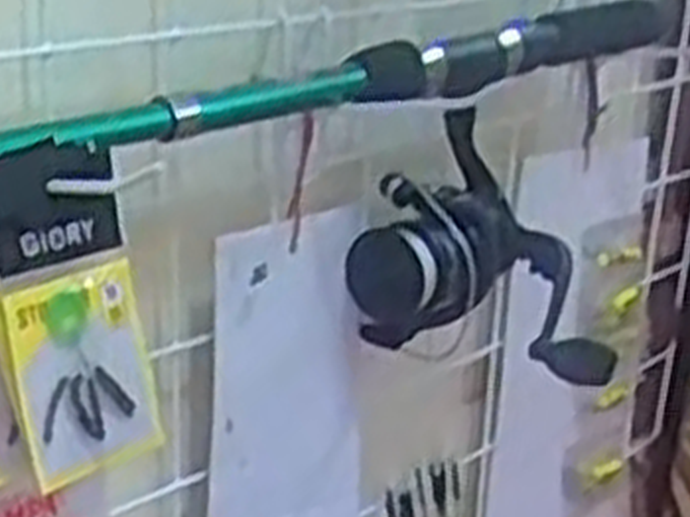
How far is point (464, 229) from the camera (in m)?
0.618
